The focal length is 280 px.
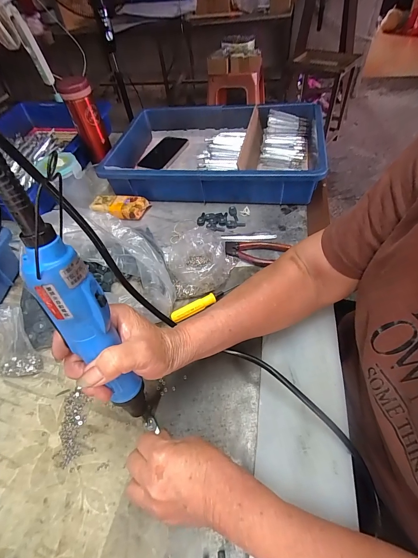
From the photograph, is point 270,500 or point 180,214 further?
point 180,214

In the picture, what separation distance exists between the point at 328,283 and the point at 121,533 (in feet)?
1.074

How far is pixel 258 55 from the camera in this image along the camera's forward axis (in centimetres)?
129.2

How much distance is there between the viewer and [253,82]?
1357 mm

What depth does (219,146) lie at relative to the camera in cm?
62.0

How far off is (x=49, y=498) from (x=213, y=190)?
1.607 ft

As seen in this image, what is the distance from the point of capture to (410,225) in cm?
21.5

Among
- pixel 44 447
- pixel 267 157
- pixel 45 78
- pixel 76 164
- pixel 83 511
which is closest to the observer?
pixel 83 511

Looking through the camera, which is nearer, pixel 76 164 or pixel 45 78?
pixel 76 164

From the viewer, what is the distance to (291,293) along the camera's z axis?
31.4 cm

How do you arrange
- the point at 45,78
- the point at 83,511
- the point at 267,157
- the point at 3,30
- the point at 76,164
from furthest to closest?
the point at 45,78
the point at 3,30
the point at 267,157
the point at 76,164
the point at 83,511

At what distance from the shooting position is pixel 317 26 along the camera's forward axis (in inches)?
53.42

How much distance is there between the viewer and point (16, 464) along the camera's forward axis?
0.317m

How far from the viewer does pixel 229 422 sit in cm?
32.2

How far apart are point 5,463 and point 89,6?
1.821m

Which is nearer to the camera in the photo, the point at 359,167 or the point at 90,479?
the point at 90,479

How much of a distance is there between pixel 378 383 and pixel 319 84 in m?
1.900

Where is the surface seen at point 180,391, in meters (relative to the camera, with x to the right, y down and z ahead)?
(-0.036, 0.138, 0.349)

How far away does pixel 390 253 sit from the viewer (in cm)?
23.3

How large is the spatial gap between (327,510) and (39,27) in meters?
2.435

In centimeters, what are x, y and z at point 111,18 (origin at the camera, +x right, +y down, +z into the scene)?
(-47.7, -128.2, 137.9)

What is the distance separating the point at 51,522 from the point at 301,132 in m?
0.739

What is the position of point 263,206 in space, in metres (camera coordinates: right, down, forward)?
(0.104, -0.138, 0.540)
